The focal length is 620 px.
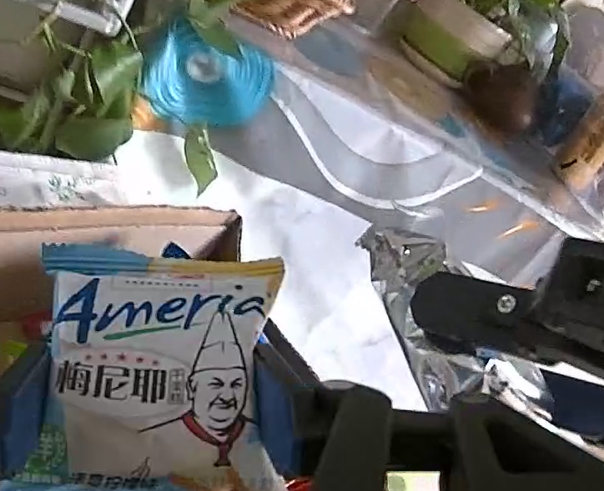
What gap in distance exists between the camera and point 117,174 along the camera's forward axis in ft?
1.62

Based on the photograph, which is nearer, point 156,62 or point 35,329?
point 35,329

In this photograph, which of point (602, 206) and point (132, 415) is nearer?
point (132, 415)

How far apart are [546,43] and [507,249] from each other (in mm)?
313

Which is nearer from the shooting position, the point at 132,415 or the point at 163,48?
the point at 132,415

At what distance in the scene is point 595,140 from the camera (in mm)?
762

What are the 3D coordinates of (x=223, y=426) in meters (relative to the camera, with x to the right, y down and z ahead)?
(-0.016, 0.039, 0.131)

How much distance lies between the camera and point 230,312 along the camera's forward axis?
13.2cm

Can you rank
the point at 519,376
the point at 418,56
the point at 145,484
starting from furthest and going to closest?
1. the point at 418,56
2. the point at 519,376
3. the point at 145,484

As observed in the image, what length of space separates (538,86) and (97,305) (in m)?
0.80

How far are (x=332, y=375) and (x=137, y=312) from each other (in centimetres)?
65.6

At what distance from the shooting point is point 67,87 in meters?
0.40

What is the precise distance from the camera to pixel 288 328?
2.284 feet

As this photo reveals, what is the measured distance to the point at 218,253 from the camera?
38.0 centimetres

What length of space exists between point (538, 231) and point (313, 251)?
261 mm

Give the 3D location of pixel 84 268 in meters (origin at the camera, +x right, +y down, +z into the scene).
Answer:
(-0.045, 0.005, 0.125)

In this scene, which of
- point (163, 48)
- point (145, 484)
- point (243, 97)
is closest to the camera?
point (145, 484)

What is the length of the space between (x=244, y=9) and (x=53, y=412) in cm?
48.1

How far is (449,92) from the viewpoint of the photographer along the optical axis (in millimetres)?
774

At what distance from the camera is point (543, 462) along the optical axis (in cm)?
8.5

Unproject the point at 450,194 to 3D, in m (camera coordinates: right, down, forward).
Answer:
(0.150, -0.048, 0.608)

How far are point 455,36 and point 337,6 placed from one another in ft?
0.90

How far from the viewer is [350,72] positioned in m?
0.59
